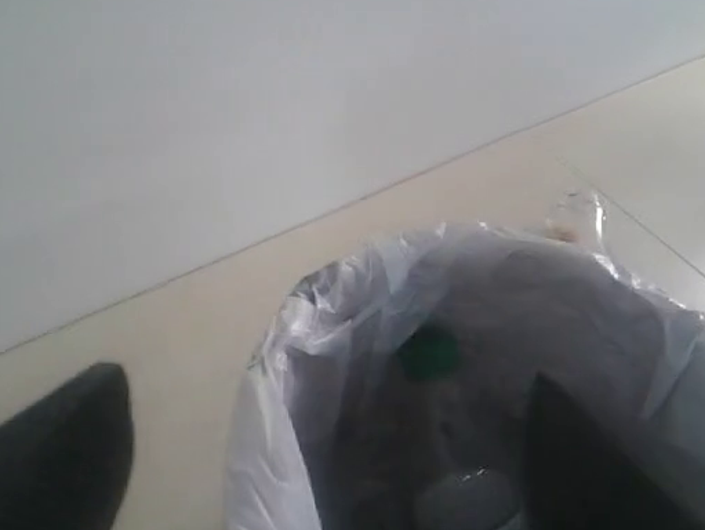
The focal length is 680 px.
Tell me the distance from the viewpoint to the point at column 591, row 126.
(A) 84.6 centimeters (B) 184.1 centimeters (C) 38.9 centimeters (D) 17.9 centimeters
(A) 84.6 centimeters
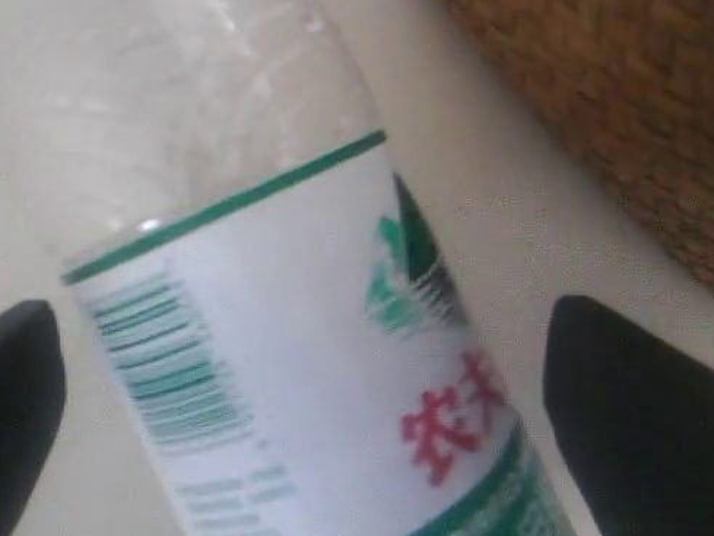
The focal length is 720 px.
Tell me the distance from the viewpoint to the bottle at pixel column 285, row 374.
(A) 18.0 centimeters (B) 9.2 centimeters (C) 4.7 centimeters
(B) 9.2 centimeters
